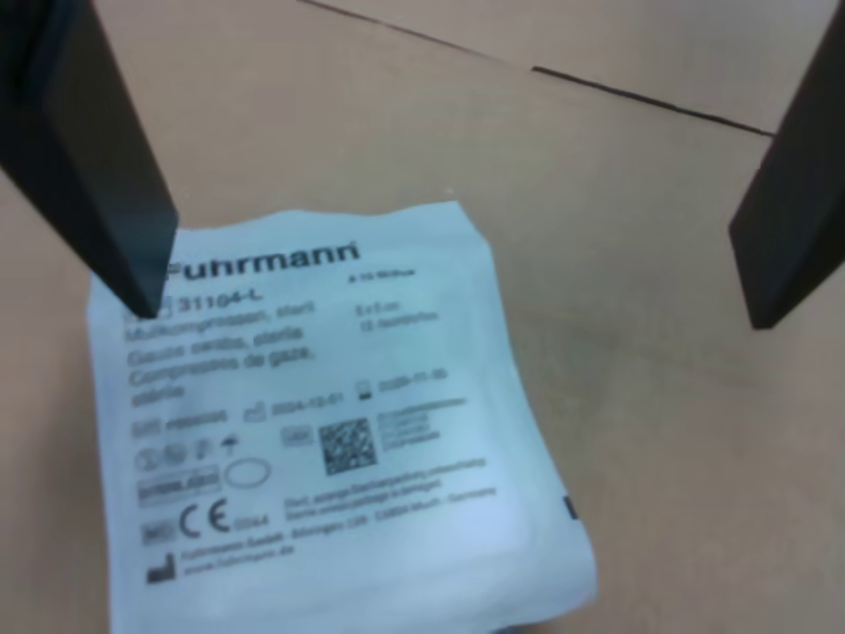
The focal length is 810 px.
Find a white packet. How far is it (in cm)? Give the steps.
Position in the image: (337, 437)
Edges: (100, 444), (530, 410)
Apparent size = √((530 − 100)² + (444 − 410)²) = 431 px
Actual size ≈ 7.0 cm
Depth = focal length × actual size / apparent size = 810 × 7.0 / 431 = 13.2 cm
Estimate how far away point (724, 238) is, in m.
0.196
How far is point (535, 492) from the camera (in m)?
0.132
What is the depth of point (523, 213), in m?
0.193
